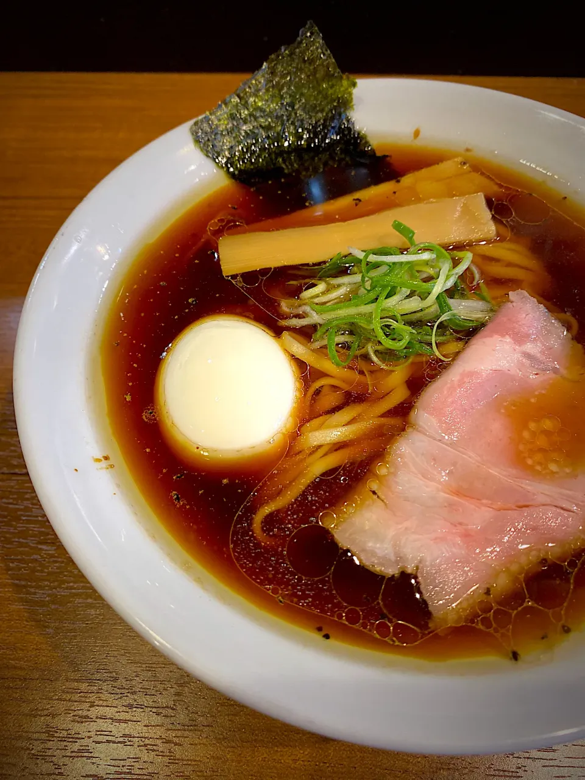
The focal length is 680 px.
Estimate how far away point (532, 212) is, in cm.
23.0
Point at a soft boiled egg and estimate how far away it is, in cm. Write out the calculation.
Position in the image: (227, 394)
Edges: (217, 314), (236, 467)
Span in the image = sqrt((236 - 217)**2 + (467 - 314)**2) = 154 px
True span ~ 4.4 cm
Depth = focal length * true span / span in the image = 680 * 4.4 / 154 = 19.4 cm
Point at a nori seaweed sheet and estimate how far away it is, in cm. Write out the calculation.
Position in the image: (286, 117)
Edges: (208, 156), (354, 81)
Span in the image = sqrt((354 - 208)**2 + (156 - 81)**2) = 164 px
True span ~ 5.6 cm
Depth = focal length * true span / span in the image = 680 * 5.6 / 164 = 23.2 cm
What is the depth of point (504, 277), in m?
0.217
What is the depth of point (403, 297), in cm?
19.9
